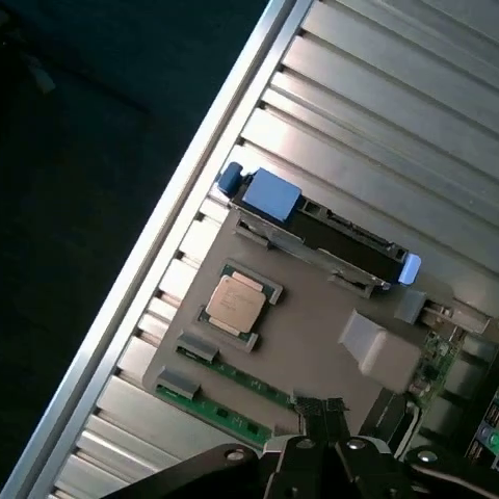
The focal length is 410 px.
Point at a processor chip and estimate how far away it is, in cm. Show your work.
Location: (236, 304)
Endpoints: (212, 294), (257, 317)
Apparent span = sqrt((257 - 212)**2 + (317 - 294)**2) = 51 px
Real span ~ 4.3 cm
Depth = focal length * real span / apparent span = 410 * 4.3 / 51 = 34.6 cm
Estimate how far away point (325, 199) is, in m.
0.384
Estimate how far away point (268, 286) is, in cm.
35.8
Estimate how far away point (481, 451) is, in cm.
34.1
